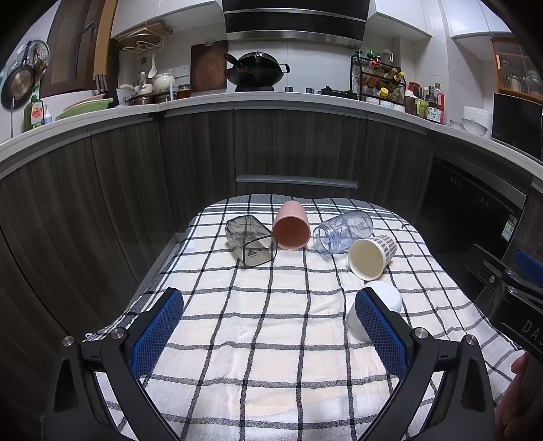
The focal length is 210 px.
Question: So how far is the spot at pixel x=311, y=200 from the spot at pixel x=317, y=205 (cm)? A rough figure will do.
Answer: Approximately 3 cm.

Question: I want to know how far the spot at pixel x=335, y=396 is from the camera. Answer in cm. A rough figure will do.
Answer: About 17 cm.

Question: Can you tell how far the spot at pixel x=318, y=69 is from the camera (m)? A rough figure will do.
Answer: 1.05 m or so.

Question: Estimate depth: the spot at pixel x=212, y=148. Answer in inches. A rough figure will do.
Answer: 34 in or so.

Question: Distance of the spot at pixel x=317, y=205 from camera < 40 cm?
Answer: no

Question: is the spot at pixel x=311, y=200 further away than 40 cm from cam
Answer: yes

